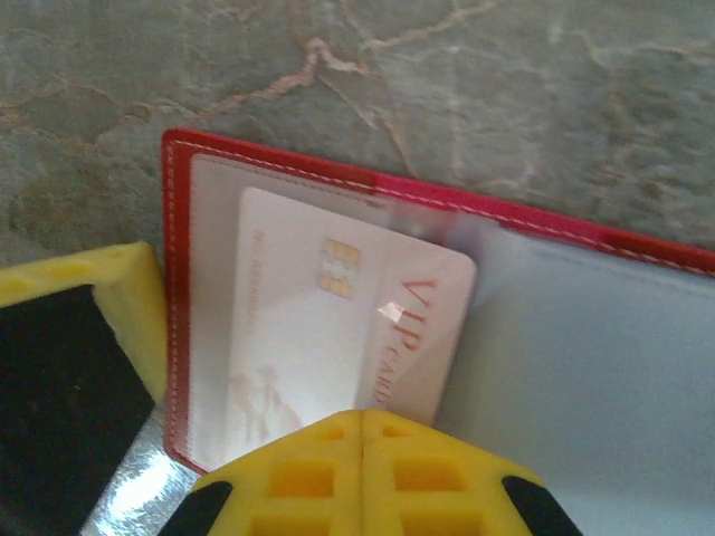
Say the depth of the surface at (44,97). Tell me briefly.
It's about 136 millimeters away.
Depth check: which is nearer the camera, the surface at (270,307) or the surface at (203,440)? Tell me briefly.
I'd say the surface at (270,307).
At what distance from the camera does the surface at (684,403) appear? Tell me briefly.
Around 75 millimeters.
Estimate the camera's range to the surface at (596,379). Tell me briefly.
It's about 80 millimeters away.
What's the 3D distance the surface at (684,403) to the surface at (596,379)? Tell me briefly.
Around 14 millimeters.
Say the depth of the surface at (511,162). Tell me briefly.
It's about 78 millimeters away.
